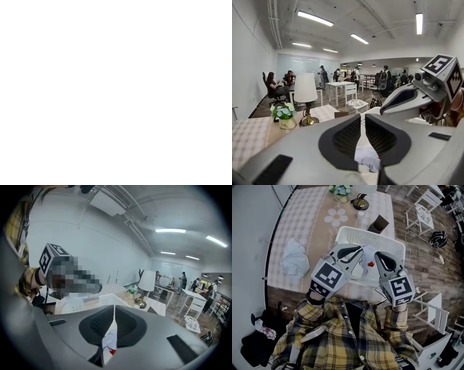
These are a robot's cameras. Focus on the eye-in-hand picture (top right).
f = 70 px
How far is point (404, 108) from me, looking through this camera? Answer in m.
Around 0.117 m

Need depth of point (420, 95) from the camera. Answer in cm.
Around 10.8 cm

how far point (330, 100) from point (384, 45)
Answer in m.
Around 3.983 m

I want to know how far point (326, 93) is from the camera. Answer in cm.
Around 384.7 cm

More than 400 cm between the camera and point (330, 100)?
No

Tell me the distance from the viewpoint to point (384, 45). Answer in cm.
Around 319.5 cm

